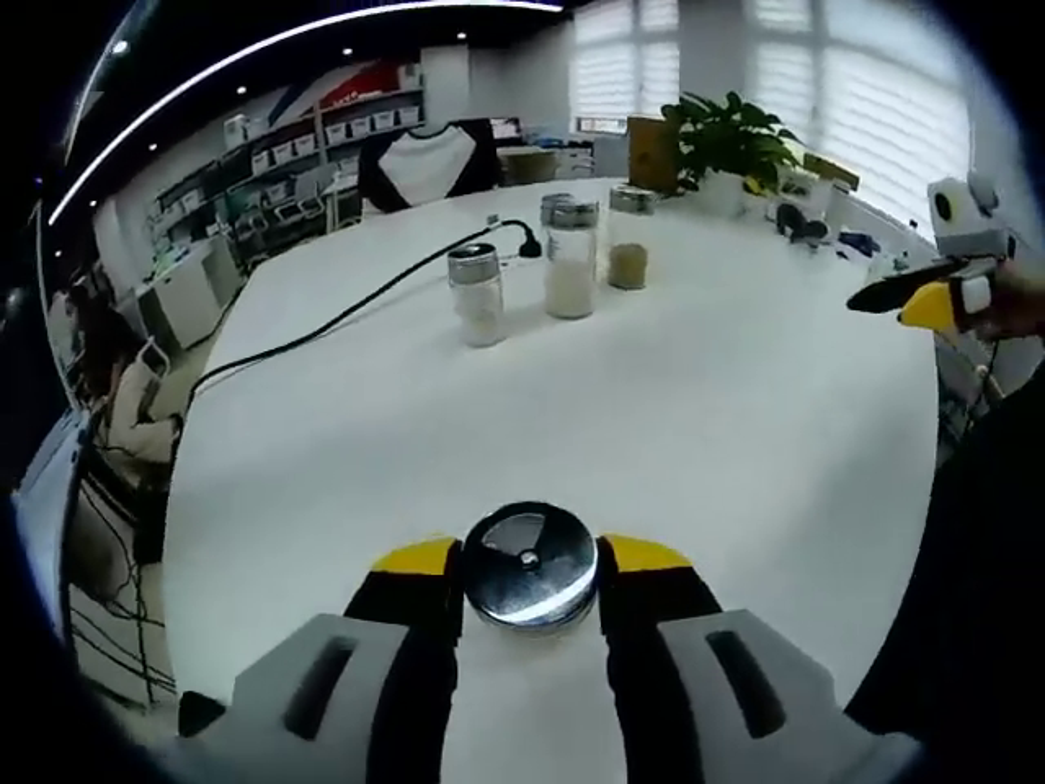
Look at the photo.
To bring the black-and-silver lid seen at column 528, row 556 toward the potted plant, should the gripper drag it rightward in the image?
yes

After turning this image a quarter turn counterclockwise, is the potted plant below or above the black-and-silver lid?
above

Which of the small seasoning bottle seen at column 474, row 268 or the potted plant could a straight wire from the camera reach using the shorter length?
the small seasoning bottle

